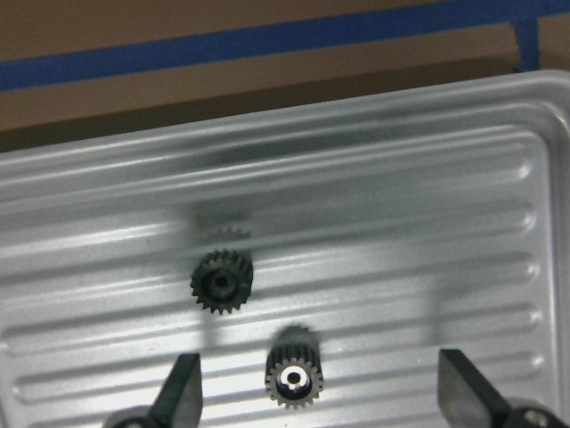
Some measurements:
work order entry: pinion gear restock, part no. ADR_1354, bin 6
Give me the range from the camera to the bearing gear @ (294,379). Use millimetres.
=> Approximately 151 mm.
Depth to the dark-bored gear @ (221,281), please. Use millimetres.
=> Roughly 144 mm.
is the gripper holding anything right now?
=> no, the jaws are open with nothing between them.
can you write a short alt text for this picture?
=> two small black gears on a ribbed metal tray, seen from above an open gripper.
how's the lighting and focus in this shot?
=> it's a bit dim and slightly soft, with blurry reflections on the shiny metal.
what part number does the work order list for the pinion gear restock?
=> the part number listed is ADR_1354.
